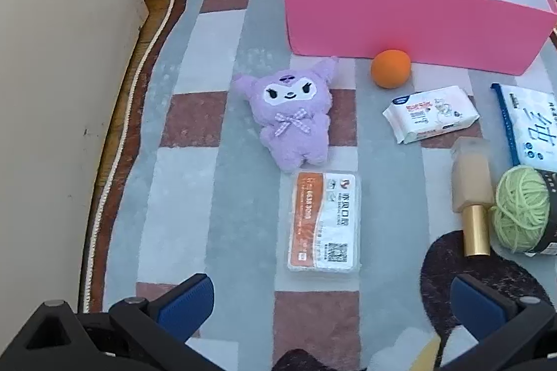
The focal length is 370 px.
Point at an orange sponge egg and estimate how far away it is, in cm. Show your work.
Pixel: (390, 67)
Endpoints: (370, 69), (411, 69)
Apparent size = 411 - 370 = 41 px
Real size ≈ 4.3 cm
Depth = focal length * real size / apparent size = 370 * 4.3 / 41 = 38.8 cm
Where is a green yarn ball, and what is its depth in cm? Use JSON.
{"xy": [554, 210], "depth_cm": 26.2}
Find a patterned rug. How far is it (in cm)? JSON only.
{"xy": [224, 162], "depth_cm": 35.5}
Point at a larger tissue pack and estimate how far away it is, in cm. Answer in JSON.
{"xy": [537, 128], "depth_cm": 35.3}
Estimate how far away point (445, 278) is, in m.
0.315
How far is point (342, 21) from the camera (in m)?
0.349
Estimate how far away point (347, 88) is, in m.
0.389
